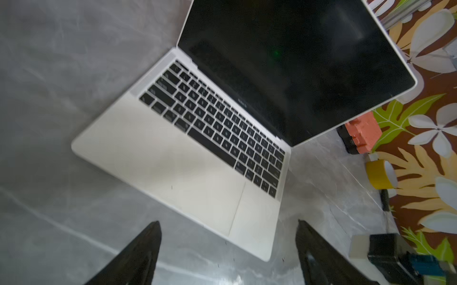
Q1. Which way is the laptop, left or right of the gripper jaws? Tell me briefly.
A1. Aligning the TCP with the laptop requires a shift to the right.

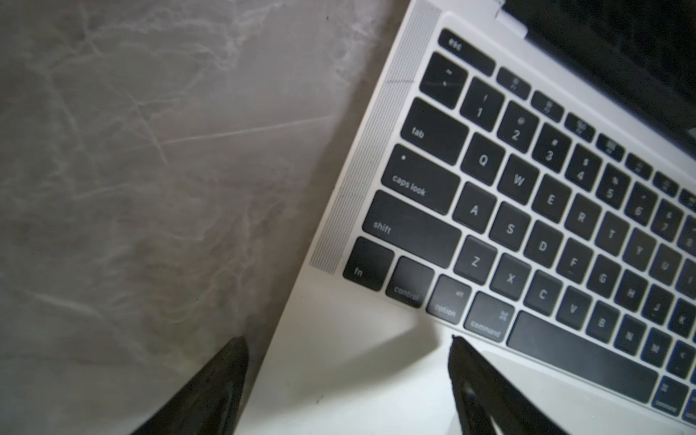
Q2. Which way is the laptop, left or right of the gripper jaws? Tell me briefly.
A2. Aligning the TCP with the laptop requires a shift to the right.

